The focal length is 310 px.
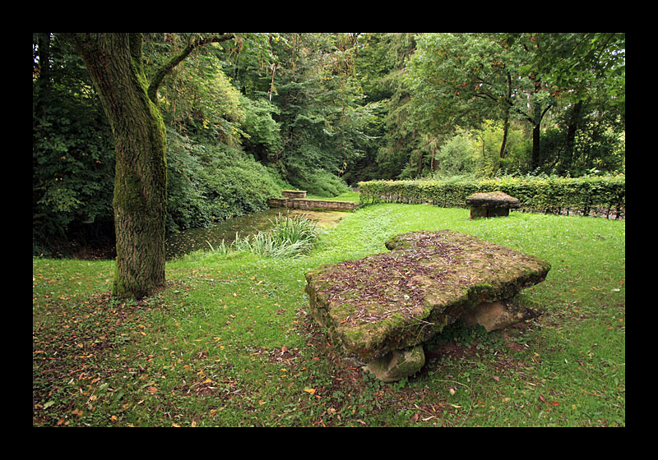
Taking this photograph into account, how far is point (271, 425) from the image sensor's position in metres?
2.35

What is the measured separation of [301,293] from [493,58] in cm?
1323

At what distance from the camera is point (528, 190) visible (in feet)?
31.0

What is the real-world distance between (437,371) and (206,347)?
2.24 meters

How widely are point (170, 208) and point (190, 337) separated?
8.10m

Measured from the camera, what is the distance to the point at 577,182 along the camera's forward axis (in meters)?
8.27

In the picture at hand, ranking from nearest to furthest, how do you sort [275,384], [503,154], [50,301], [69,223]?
[275,384] < [50,301] < [69,223] < [503,154]

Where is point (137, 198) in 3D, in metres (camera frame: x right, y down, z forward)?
(-2.23, -0.37, 3.66)

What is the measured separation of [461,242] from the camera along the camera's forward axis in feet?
14.1

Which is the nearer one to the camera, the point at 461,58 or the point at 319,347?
the point at 319,347

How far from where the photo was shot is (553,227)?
659 cm

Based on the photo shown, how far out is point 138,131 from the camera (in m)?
3.55

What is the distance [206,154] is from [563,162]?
52.4 feet

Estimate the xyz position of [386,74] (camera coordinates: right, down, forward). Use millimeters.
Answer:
(4950, -13496, 27234)

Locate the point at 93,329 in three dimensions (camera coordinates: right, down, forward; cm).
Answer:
(-246, 104, 329)

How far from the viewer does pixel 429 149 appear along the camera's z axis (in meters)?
22.1

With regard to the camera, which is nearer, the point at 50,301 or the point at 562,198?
the point at 50,301

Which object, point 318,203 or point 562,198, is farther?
point 318,203

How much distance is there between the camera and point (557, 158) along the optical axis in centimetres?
1498

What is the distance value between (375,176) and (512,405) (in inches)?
1097

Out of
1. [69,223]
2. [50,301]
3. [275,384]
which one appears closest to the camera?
[275,384]

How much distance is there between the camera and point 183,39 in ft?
17.0

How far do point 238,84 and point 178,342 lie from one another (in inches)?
720
